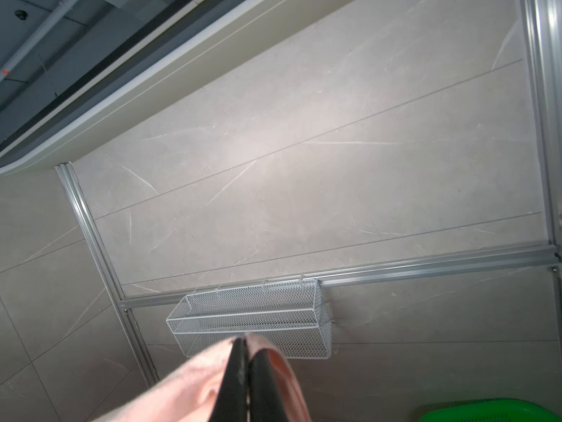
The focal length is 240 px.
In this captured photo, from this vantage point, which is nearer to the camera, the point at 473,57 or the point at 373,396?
the point at 473,57

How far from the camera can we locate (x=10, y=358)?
1.849 feet

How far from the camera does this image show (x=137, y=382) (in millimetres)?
878

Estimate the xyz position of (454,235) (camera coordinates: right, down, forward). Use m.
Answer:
(0.349, 0.047, 0.544)

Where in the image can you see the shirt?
(181, 392)

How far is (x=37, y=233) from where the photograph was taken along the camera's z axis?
674 millimetres

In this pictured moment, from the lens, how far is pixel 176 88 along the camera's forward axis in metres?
0.539

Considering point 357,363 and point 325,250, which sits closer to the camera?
point 325,250

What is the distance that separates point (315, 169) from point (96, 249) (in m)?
0.820

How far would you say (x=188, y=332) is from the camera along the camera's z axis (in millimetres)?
641

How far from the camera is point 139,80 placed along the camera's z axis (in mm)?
451

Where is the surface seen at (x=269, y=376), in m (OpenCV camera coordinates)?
(-0.004, 0.046, 0.072)

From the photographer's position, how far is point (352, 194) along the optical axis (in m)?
0.569

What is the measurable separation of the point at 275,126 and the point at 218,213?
26.8cm

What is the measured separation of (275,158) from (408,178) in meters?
0.286

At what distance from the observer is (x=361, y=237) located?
0.590 m

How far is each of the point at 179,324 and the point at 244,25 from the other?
27.66 inches

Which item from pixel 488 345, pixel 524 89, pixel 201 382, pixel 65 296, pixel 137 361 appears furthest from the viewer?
pixel 137 361
